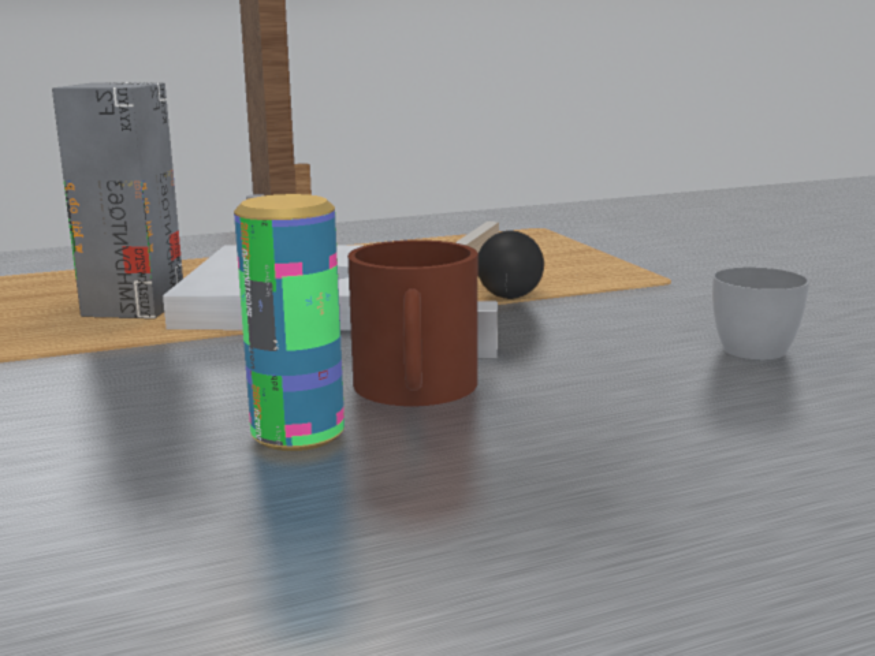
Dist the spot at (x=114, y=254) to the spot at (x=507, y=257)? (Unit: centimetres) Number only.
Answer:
31
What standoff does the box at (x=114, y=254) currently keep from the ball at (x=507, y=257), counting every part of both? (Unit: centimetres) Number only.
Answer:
25
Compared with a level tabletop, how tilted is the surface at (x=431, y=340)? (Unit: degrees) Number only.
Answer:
90
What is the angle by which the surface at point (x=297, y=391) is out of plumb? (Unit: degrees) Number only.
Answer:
0
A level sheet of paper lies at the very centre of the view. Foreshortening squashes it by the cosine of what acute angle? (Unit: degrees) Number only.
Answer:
73
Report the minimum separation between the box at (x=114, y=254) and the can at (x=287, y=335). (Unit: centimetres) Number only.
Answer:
24
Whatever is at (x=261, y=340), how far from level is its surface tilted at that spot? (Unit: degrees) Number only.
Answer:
90
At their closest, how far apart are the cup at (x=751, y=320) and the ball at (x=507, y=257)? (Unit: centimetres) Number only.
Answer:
15
